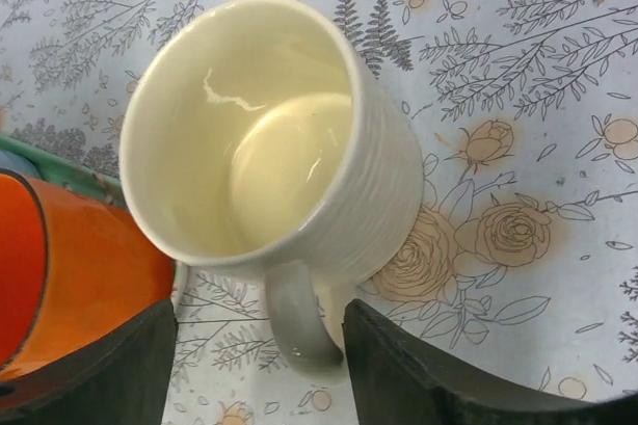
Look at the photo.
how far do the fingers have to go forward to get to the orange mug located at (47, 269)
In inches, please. 0.8 inches.
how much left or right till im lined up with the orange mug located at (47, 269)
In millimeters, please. Left by 79 millimeters.
